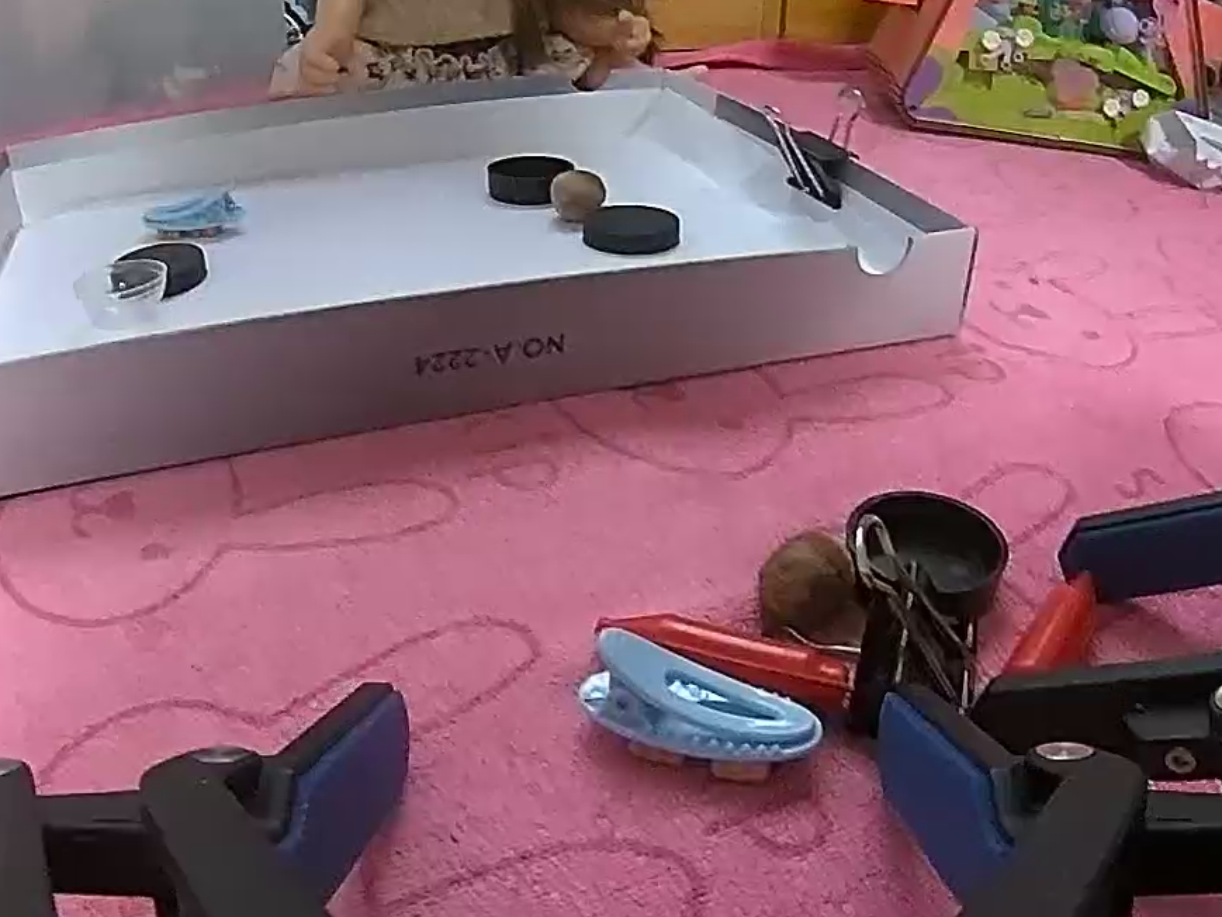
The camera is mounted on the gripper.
To end up at the shallow white box located at [395, 325], should the small brown ball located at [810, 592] be nudged left or right? -> Left
In the camera's frame, what displacement brings the small brown ball located at [810, 592] to where the blue hair clip located at [670, 706] is? Give left/right, up/down and forward/back. -> Left by 0.027 meters, down by 0.014 meters, back by 0.029 meters
To place the shallow white box located at [395, 325] at the blue hair clip, would a person move it down or up in the picture? -> Down
